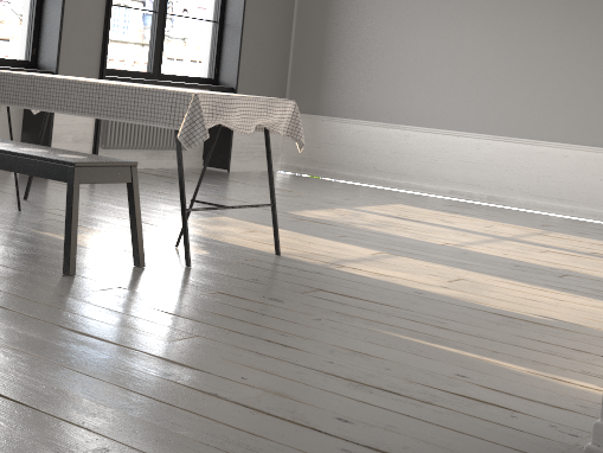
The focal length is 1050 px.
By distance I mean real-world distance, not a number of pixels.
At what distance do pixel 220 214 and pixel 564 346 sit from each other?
3.11 m

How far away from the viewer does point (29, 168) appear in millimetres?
4413

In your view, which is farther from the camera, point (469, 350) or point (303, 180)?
point (303, 180)

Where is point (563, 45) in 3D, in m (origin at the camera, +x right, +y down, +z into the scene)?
(2.21, -1.53, 8.96)

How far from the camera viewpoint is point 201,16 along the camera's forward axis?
187 ft

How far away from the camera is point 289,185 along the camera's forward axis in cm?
914

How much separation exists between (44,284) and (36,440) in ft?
5.61

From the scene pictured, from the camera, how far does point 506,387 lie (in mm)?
3367

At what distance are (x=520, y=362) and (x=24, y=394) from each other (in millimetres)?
1757

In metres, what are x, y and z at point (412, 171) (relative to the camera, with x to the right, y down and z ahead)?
(1.02, -0.51, 9.80)

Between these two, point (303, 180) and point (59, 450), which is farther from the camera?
point (303, 180)

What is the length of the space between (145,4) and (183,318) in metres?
51.2

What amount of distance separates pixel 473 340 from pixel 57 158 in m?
1.82

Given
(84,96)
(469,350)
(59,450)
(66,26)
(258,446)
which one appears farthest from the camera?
(66,26)

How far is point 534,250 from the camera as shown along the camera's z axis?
21.7ft

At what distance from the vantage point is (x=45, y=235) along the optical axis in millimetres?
5166

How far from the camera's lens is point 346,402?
9.85 feet

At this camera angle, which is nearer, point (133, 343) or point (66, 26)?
point (133, 343)

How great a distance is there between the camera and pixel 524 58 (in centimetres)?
915

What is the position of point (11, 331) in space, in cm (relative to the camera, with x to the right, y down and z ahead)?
(-91, 33, 331)

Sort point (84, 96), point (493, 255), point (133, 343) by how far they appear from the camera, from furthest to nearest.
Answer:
point (493, 255)
point (84, 96)
point (133, 343)

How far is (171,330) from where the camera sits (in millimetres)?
3570

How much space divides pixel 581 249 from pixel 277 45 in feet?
14.2
